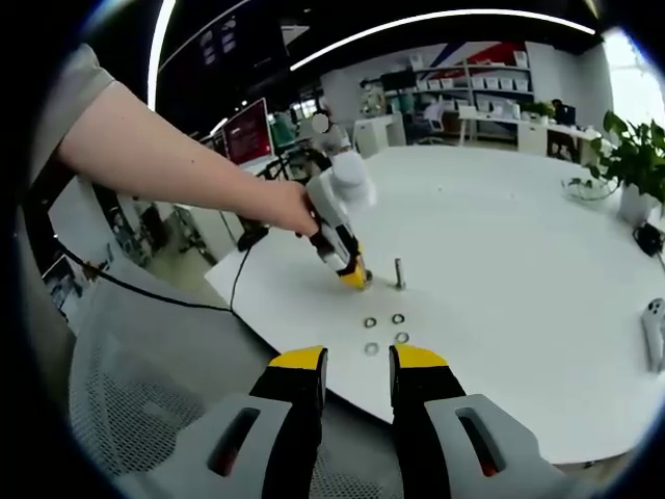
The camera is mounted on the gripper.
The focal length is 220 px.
- farther target (the spot at (354, 247), the spot at (408, 97)): the spot at (408, 97)
- the spot at (377, 160)/the spot at (349, 431) farther from lens: the spot at (377, 160)
- camera depth of the spot at (422, 83): 400.7 cm
- the spot at (300, 330)–the spot at (377, 160) distance: 90.5 cm
